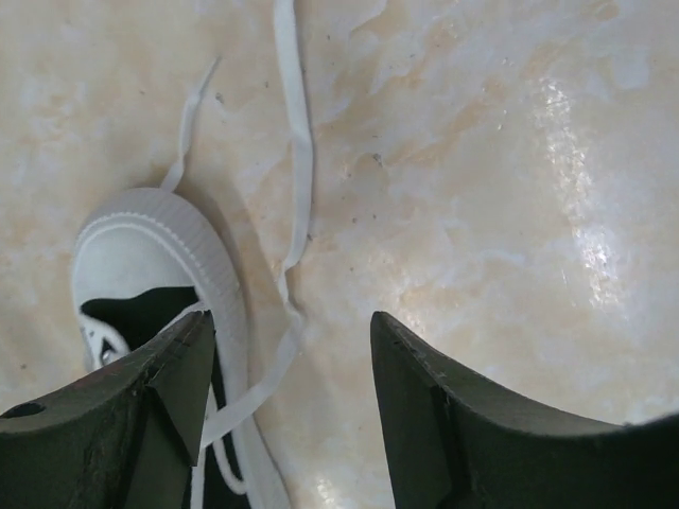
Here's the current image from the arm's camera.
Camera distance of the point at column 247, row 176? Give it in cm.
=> Approximately 23.5 cm.
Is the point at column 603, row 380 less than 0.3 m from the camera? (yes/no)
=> yes
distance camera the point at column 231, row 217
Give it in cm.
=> 24.3 cm from the camera.
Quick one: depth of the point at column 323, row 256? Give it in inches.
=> That's 9.4 in.
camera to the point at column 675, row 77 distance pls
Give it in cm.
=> I'd say 19.0 cm.
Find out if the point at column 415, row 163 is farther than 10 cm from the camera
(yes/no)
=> yes
